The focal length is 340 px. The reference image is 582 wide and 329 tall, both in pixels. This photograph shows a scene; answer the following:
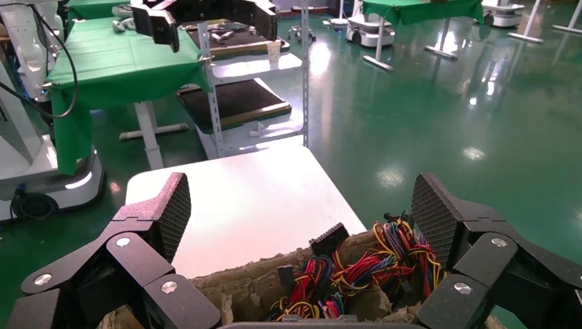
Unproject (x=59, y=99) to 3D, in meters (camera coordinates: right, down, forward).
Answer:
(-0.826, -0.231, 1.174)

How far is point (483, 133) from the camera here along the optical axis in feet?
7.702

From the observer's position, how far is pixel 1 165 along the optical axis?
1.556m

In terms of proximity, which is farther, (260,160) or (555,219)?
(555,219)

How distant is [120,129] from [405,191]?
2.080 meters

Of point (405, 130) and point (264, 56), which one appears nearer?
point (264, 56)

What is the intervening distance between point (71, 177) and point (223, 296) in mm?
1708

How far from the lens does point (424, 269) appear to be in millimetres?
399

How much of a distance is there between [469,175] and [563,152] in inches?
27.75

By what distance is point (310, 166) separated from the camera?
1059mm

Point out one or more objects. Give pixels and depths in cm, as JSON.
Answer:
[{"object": "cardboard box", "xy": [257, 291], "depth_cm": 42.2}]

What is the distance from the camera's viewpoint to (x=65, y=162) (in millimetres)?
1257

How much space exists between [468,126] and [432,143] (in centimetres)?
38.0

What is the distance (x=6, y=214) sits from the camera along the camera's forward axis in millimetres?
1698

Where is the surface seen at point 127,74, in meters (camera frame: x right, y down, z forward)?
(-0.590, -0.325, 1.205)

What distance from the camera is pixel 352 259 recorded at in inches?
17.67

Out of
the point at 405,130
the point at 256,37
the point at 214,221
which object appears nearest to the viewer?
the point at 214,221

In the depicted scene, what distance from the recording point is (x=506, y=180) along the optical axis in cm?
194.0
